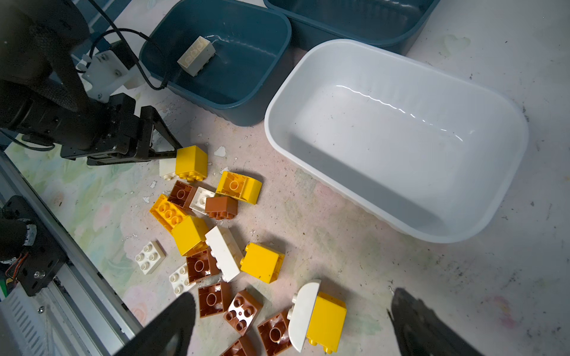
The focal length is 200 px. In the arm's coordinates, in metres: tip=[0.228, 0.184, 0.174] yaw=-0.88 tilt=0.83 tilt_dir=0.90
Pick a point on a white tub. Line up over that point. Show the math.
White tub: pixel (414, 140)
Where the gripper would land: (316, 276)
Offset right in the picture ≈ 0.136 m
Offset up in the picture ≈ 0.155 m
Picture right, in the arm's axes = (cos(yaw), sin(yaw)) = (cos(-0.88), sin(-0.88)) = (0.637, -0.771)
Picture up, in the arm's axes = (-sin(yaw), cos(yaw)) = (0.771, 0.637)
Move = offset right · picture right + offset up · picture up = 0.136 · (0.637, -0.771) + 0.155 · (0.771, 0.637) = (0.206, -0.006) m
Target = tip + move = (0.228, 0.184) + (0.206, -0.006) = (0.434, 0.178) m
Length of the move = √(0.206² + (-0.006)²) = 0.206 m
Lined up before the move (within 0.02 m)? 0.206 ≥ 0.02, so no
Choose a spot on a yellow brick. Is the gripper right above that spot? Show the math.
Yellow brick: pixel (329, 310)
Where the gripper would land: (316, 276)
Offset right in the picture ≈ 0.015 m
Offset up in the picture ≈ -0.028 m
Picture right, in the arm's axes = (cos(yaw), sin(yaw)) = (cos(-0.88), sin(-0.88)) = (0.637, -0.771)
Picture up, in the arm's axes = (-sin(yaw), cos(yaw)) = (0.771, 0.637)
Move = offset right · picture right + offset up · picture up = 0.015 · (0.637, -0.771) + (-0.028) · (0.771, 0.637) = (-0.012, -0.029) m
Target = tip + move = (0.228, 0.184) + (-0.012, -0.029) = (0.216, 0.155) m
Length of the move = √((-0.012)² + (-0.029)²) = 0.031 m
Lined up (within 0.02 m)? 0.031 ≥ 0.02, so no
